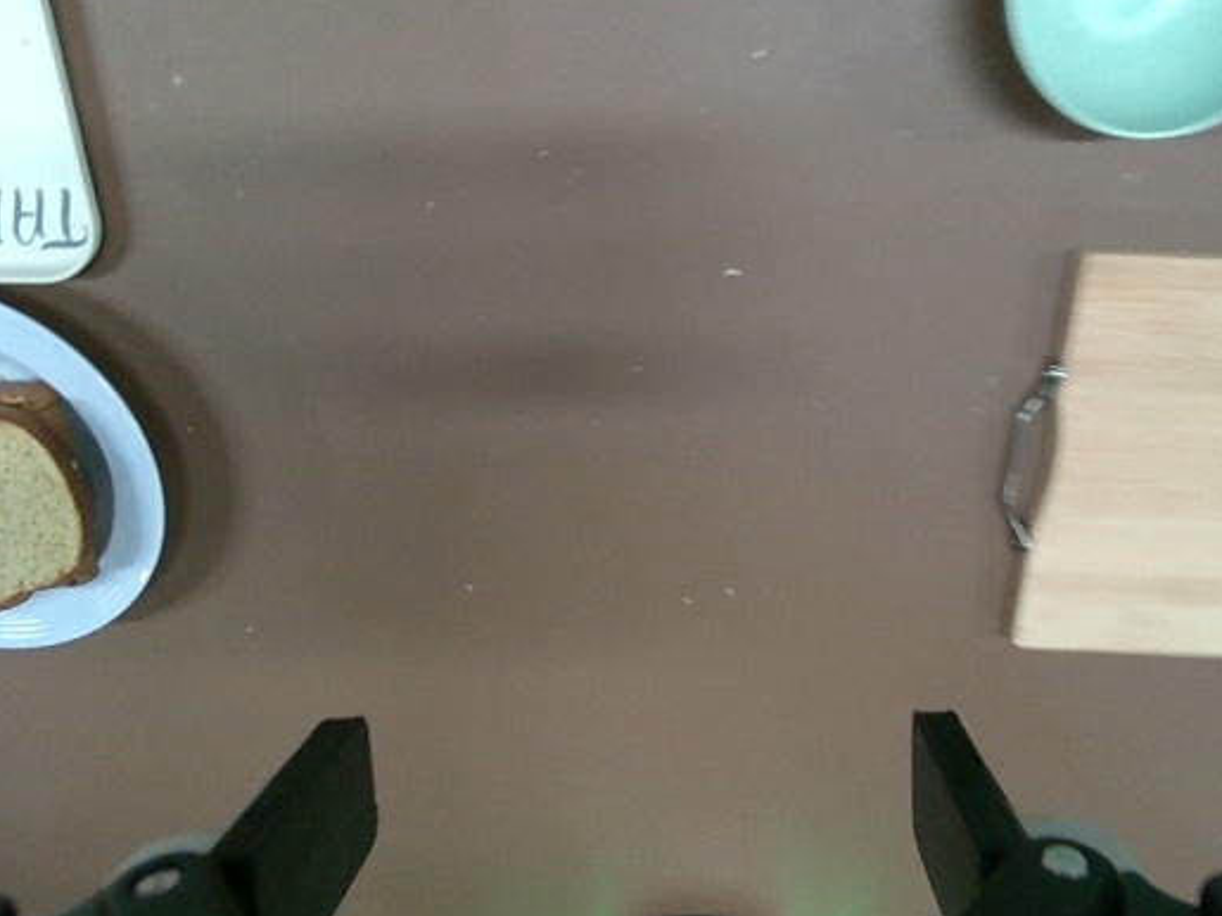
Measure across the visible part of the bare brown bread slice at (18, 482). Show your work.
Physical span ~ 11.7 cm
Endpoints: (18, 383), (18, 601)
Apparent span = 601 - 383 = 218 px
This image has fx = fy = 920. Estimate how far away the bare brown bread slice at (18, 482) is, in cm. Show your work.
Distance from the camera = focal length * physical span / apparent span = 920 * 11.7 / 218 = 49.4 cm
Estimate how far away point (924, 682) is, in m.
0.567
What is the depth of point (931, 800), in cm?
13.6
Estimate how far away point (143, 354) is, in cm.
50.6
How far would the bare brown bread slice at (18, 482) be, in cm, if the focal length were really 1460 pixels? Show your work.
Distance from the camera = focal length * physical span / apparent span = 1460 * 11.7 / 218 = 78.4 cm
